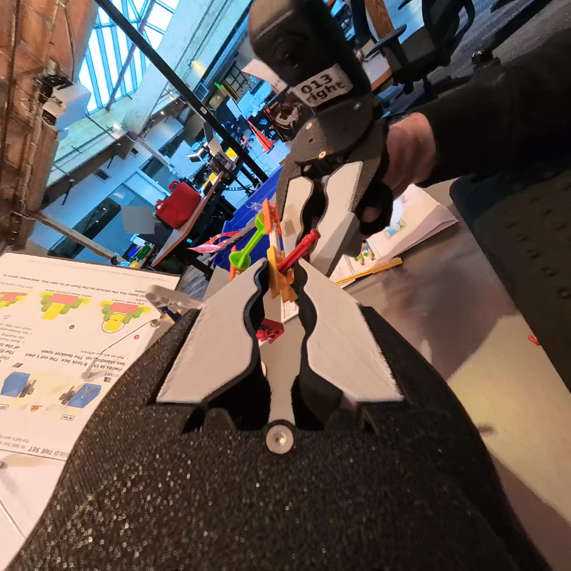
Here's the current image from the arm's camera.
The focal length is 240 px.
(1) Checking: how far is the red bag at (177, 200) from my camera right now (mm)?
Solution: 2470
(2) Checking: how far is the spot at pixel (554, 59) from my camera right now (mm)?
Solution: 200
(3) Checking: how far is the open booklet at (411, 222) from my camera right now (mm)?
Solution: 337
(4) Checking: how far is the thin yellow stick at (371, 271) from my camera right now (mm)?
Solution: 324
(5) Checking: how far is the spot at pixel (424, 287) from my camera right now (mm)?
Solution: 277
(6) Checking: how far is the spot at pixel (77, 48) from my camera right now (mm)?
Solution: 3276
